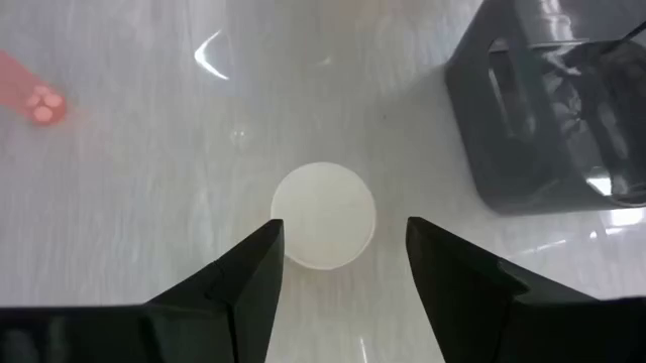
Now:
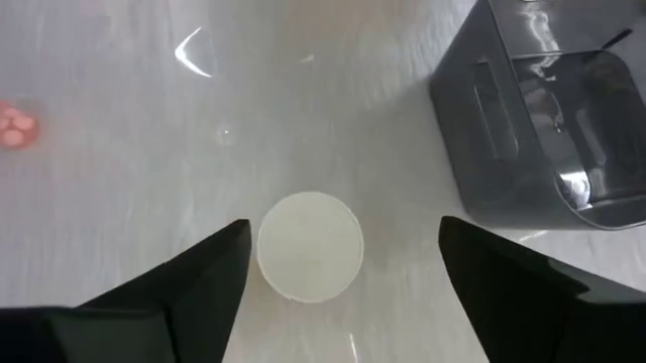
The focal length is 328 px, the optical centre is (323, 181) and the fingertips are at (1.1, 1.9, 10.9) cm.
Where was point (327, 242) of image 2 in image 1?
[340, 210]
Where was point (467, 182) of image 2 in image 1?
[483, 167]
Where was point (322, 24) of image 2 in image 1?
[338, 20]
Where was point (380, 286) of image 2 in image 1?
[391, 267]
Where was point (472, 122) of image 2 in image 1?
[488, 106]
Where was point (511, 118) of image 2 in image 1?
[529, 101]
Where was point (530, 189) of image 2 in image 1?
[549, 169]
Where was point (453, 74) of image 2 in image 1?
[469, 57]
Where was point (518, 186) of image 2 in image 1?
[538, 166]
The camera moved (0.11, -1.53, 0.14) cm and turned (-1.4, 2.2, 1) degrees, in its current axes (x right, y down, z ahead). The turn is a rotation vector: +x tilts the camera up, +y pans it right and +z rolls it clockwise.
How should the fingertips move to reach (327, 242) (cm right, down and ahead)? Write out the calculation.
Same point in image 1: (340, 210)
Lens distortion: small
Without the rotation = (340, 210) rotated by (1.4, -2.2, -1) degrees = (328, 202)
Shift in y = 202 - 242 = -40 px
Pixels from centre = 202 - 181 = 21 px
Depth = (focal length × move down - pixels from centre × move ahead) / shift = (328 × (-1.53) - 21 × 0.14) / (-40) = (-501.84 - 2.94) / (-40) = -504.78 / (-40) = 12.6 cm
Right of the camera = (x - centre x) × depth / focal length = (327 - 323) × 12.6 / 328 = 0.2 cm
Down from the camera = (y - centre y) × depth / focal length = (242 - 181) × 12.6 / 328 = 2.3 cm
From the fingertips = (right, down, depth) - fingertips = (0.2, 2.3, 12.6) - (1.1, 1.9, 10.9) = (-0.9, 0.4, 1.7) cm
Is that point where the fingertips would close? maybe
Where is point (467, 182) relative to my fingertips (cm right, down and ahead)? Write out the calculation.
Same point in image 1: (483, 167)
Lens distortion: small
Without the rotation = (483, 167) rotated by (1.4, -2.2, -1) degrees = (468, 157)
Shift in y = 157 - 182 = -25 px
Pixels from centre = 157 - 181 = -24 px
Depth = (focal length × move down - pixels from centre × move ahead) / shift = (328 × (-1.53) - (-24) × 0.14) / (-25) = (-501.84 - (-3.36)) / (-25) = -498.48 / (-25) = 19.9 cm
Right of the camera = (x - centre x) × depth / focal length = (467 - 323) × 19.9 / 328 = 8.7 cm
Down from the camera = (y - centre y) × depth / focal length = (182 - 181) × 19.9 / 328 = 0.1 cm
From the fingertips = (right, down, depth) - fingertips = (8.7, 0.1, 19.9) - (1.1, 1.9, 10.9) = (7.6, -1.8, 9.0) cm
Is that point where the fingertips would close? no
